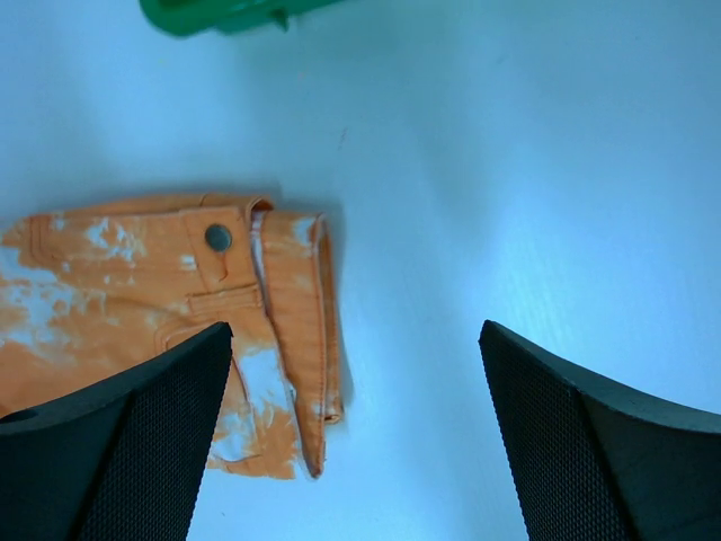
**Question:** How far away from the viewer does the spot at (91, 369) sit?
**Answer:** 33.8 centimeters

**Question:** In three-dimensional space, how far apart are the spot at (91, 369) and the spot at (45, 473)?
**Answer:** 32.2 centimeters

**Question:** Depth reading at the spot at (546, 139)?
**Answer:** 26.2 centimeters

